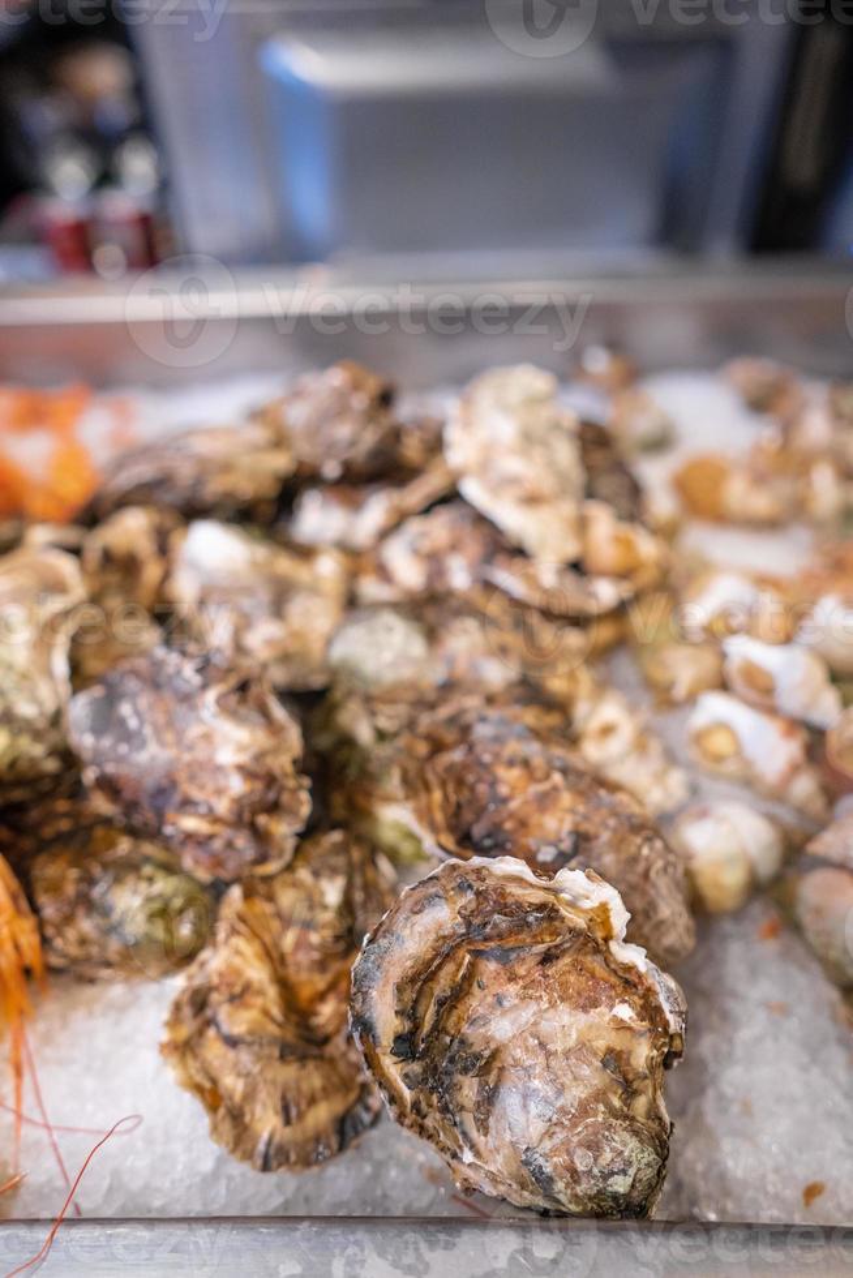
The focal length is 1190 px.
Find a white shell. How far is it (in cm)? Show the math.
Pixel: (784, 678)
Endpoints: (723, 647), (840, 710)
Size in the image = √((840 − 723)² + (710 − 647)²) = 133 px
Actual size ≈ 4.9 cm
Depth = focal length × actual size / size in the image = 1190 × 4.9 / 133 = 43.8 cm
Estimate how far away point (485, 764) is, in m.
0.381
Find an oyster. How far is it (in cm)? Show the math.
Pixel: (522, 1037)
Endpoints: (420, 883), (642, 1214)
Size in the image = √((642 − 420)² + (1214 − 883)²) = 399 px
Actual size ≈ 10.6 cm
Depth = focal length × actual size / size in the image = 1190 × 10.6 / 399 = 31.6 cm
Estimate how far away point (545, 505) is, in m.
0.456
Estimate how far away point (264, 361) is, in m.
0.623
